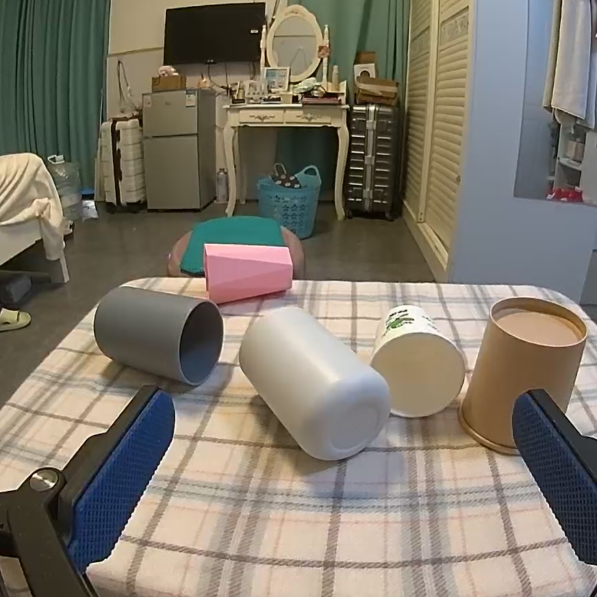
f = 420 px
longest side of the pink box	98 millimetres
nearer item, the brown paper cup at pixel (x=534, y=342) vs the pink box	The brown paper cup
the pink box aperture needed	58 millimetres
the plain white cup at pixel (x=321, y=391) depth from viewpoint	240 millimetres
